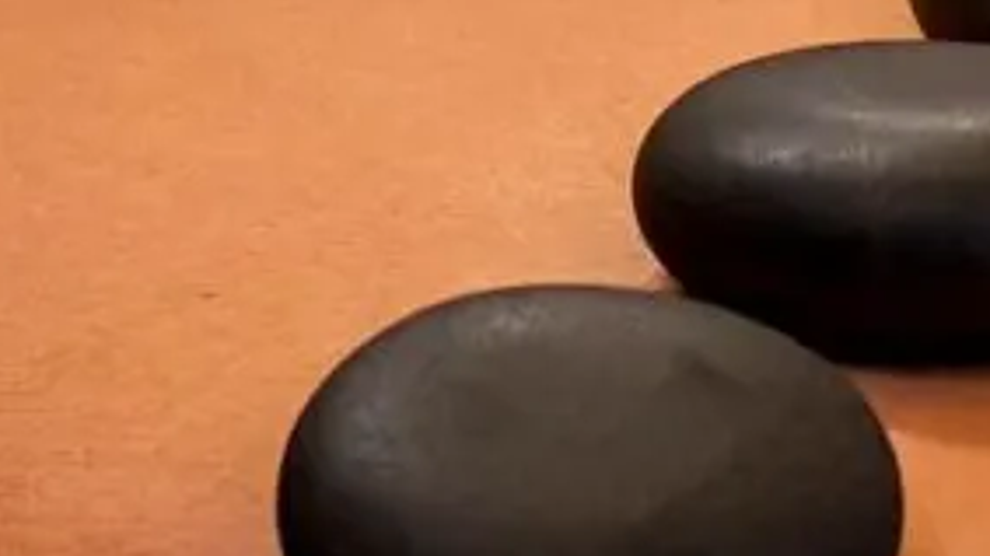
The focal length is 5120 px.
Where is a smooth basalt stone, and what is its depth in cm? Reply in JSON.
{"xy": [589, 512], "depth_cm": 57.2}
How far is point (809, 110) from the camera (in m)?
0.607
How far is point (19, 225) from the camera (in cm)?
60.7
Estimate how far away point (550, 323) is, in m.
0.586
